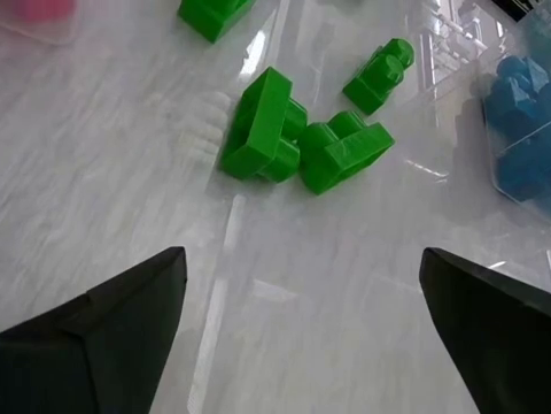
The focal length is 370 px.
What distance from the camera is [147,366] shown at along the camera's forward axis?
0.262 ft

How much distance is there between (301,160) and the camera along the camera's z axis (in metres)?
0.24

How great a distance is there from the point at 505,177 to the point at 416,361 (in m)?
0.23

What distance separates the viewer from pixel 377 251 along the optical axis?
256 millimetres

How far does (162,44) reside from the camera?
0.762 ft

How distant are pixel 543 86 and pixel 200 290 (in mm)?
411

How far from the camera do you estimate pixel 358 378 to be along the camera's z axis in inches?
8.32

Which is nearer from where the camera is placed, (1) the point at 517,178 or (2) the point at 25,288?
(2) the point at 25,288

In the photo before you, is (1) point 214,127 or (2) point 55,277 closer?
(2) point 55,277

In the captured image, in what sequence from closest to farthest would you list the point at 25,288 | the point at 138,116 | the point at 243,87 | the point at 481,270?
the point at 481,270
the point at 25,288
the point at 138,116
the point at 243,87

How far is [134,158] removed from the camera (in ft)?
0.64

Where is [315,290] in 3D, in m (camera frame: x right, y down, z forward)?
(0.023, 0.049, 0.219)

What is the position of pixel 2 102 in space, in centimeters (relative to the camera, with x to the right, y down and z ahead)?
(-12.9, -4.9, 17.1)

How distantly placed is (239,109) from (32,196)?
0.13 meters

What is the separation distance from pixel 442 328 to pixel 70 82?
0.20 meters

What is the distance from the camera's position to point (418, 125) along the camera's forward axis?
0.34 meters

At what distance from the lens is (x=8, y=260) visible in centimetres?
14.9

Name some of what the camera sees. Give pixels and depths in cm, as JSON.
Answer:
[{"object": "table", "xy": [282, 286], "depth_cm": 20.9}]
